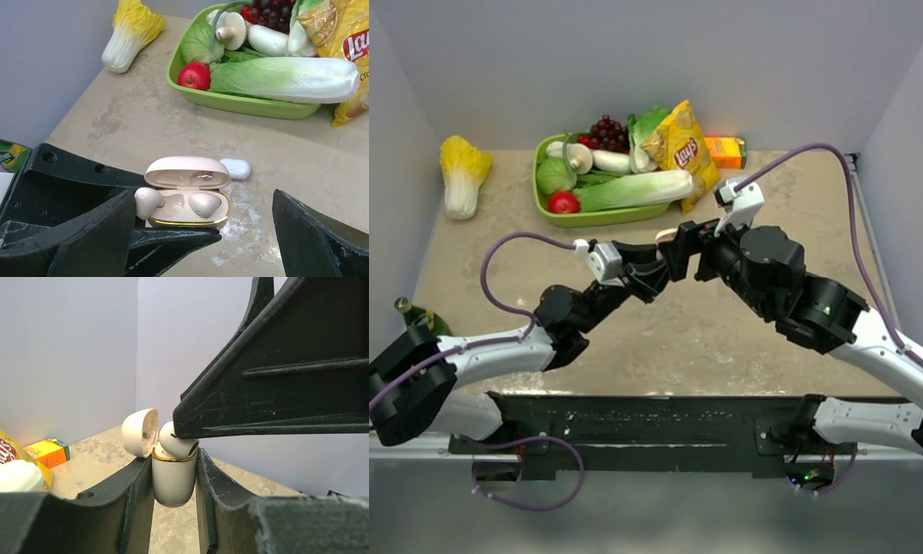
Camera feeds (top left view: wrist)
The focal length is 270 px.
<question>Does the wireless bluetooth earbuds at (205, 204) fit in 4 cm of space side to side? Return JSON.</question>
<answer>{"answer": true}</answer>
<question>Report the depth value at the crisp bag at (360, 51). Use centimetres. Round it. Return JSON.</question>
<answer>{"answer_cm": 45}</answer>
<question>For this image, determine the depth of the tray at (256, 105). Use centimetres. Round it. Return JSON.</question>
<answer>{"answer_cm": 51}</answer>
